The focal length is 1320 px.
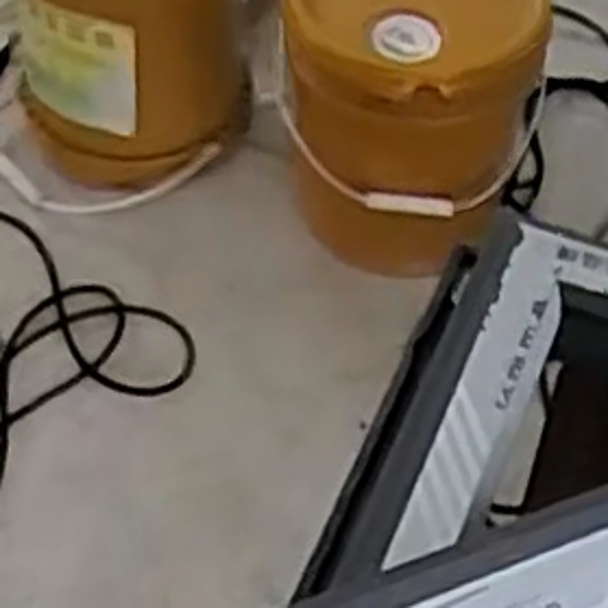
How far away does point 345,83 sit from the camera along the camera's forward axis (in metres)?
1.424

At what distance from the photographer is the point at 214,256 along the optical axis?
1701 mm

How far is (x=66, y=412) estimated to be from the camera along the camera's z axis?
1.589m

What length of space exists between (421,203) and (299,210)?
0.178 m

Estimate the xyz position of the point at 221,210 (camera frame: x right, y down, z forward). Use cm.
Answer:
(-10.7, -12.2, 171.9)

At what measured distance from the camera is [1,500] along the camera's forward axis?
1532 mm

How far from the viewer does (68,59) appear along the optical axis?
161.1 centimetres

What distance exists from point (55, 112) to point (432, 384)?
1197 millimetres

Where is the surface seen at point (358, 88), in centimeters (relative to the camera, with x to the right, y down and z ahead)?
(5.9, -23.3, 141.5)

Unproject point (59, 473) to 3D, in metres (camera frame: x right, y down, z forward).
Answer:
(-0.279, 0.194, 1.556)

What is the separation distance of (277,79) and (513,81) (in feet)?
1.614

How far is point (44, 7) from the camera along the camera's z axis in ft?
5.068

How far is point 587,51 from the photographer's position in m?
1.910

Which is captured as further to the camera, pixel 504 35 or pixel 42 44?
pixel 42 44

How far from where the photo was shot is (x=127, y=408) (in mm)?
1604

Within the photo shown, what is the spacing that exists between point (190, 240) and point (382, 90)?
0.414 meters

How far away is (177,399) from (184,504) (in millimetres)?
139

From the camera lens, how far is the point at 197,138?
172.5 centimetres

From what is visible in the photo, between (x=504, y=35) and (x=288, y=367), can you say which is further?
(x=288, y=367)

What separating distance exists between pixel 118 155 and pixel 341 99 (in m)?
0.420
